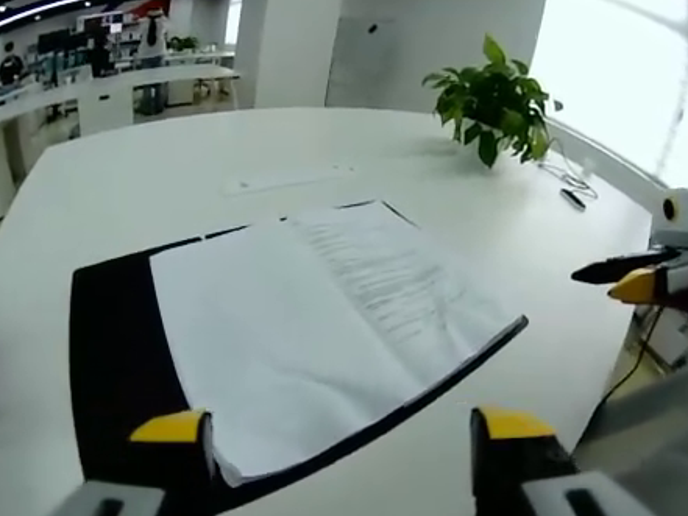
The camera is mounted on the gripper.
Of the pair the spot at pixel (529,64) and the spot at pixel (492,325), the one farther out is the spot at pixel (529,64).
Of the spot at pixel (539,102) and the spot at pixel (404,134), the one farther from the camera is the spot at pixel (404,134).
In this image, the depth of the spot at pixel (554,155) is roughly 150.9 cm.
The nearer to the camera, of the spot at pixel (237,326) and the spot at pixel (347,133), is the spot at pixel (237,326).
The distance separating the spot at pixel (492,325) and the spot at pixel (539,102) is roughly 77.0 cm.
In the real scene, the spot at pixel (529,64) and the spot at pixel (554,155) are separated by 100.2 cm, point to point.
